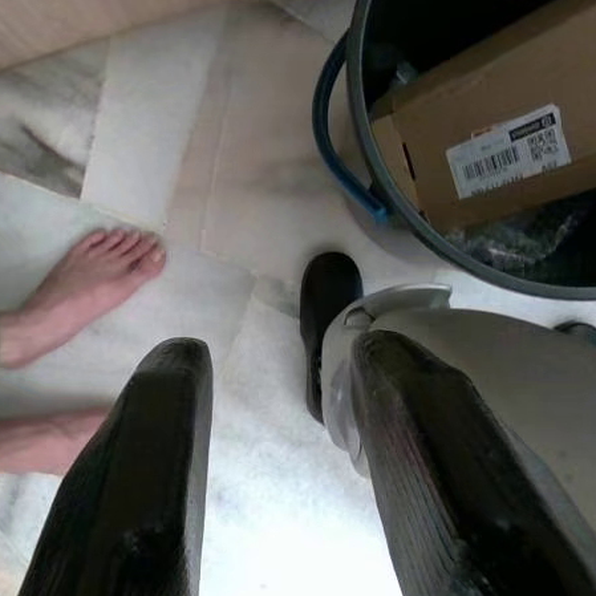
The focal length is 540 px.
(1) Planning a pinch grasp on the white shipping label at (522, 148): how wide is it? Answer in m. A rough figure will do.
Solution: 0.05
